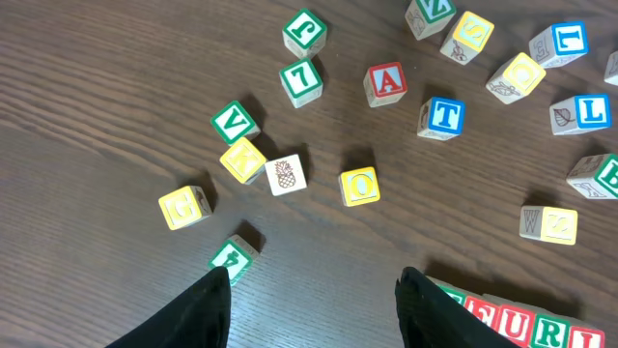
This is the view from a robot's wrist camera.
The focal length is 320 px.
<question>What is the projected distance from the fingertips to the yellow block at (243,159) along the approach direction? Answer in a sentence.</question>
<answer>I'd say 180 millimetres.</answer>
<question>Along the tool's pointing axis, how far past the tip is the yellow-faced cube at (359,187)? Tell me briefly.</question>
<answer>Approximately 168 millimetres.</answer>
<question>Is the yellow-faced cube at (359,187) left or right of the gripper, and by how much? Answer in a sentence.</question>
<answer>I'd say 42 millimetres to the right.</answer>
<question>left or right to line up w/ the yellow block at (243,159)? Tell me briefly.</question>
<answer>left</answer>
